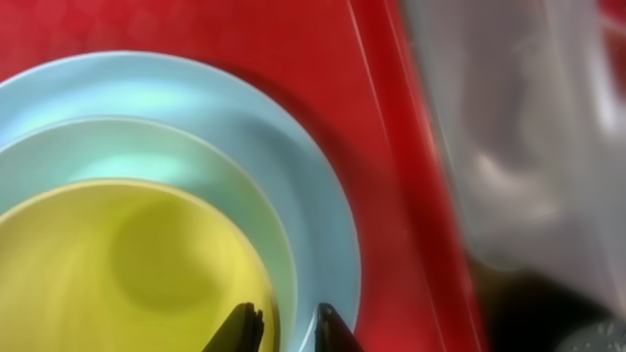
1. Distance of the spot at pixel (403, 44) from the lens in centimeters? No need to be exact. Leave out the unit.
18
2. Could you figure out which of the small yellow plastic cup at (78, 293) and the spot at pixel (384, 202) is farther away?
spot at pixel (384, 202)
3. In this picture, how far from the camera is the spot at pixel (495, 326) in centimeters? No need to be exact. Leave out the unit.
20
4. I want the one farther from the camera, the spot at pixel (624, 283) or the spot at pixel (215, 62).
spot at pixel (215, 62)
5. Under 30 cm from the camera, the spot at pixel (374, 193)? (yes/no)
yes
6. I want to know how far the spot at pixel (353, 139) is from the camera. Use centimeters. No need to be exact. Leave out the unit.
19
